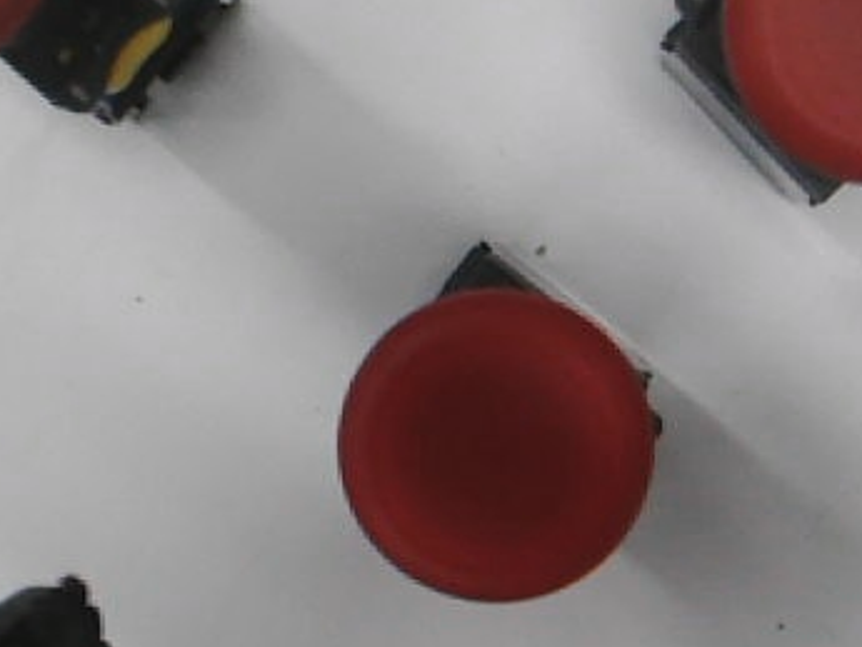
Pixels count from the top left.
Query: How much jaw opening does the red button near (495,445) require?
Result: Approx. 3.7 centimeters.
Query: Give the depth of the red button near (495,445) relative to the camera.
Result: Approx. 14.6 centimeters.
